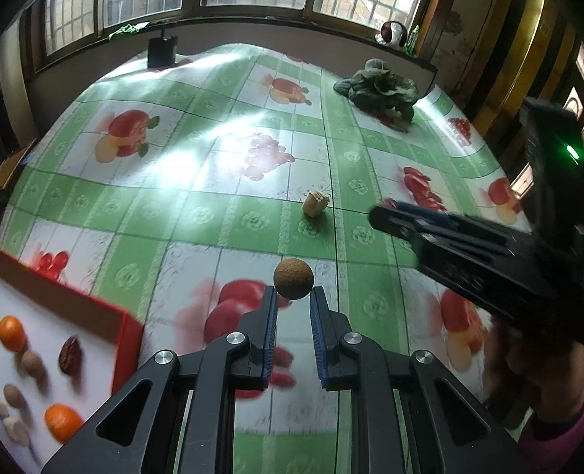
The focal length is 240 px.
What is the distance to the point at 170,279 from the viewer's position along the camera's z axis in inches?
6.41

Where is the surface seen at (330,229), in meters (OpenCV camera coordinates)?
(0.035, -0.007, 0.216)

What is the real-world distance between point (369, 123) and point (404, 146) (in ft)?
0.251

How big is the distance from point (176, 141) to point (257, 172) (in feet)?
0.390

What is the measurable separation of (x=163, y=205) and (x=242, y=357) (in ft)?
0.589

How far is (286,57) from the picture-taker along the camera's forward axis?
42.1 centimetres

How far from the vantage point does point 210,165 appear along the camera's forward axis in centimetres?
23.8

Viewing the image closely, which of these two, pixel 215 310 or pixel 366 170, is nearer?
pixel 215 310

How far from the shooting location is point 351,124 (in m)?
0.354

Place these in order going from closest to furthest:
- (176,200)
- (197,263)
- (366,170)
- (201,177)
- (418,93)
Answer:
(197,263) → (176,200) → (201,177) → (366,170) → (418,93)

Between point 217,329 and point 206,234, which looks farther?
point 206,234

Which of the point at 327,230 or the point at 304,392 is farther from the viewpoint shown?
the point at 327,230

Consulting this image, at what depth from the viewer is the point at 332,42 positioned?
0.874m

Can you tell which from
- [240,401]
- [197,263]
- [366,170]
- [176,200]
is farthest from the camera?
[366,170]

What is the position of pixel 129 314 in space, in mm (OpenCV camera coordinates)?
(-103, 49, 117)

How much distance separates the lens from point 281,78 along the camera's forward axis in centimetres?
38.0

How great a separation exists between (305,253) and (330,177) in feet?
0.352

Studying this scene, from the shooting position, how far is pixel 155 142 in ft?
0.789

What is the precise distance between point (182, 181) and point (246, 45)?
41.0cm

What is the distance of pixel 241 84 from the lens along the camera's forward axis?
33.2cm

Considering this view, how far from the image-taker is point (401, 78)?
39.0cm

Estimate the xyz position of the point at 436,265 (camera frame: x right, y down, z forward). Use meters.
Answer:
(0.068, 0.013, 0.095)

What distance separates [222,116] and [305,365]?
319mm
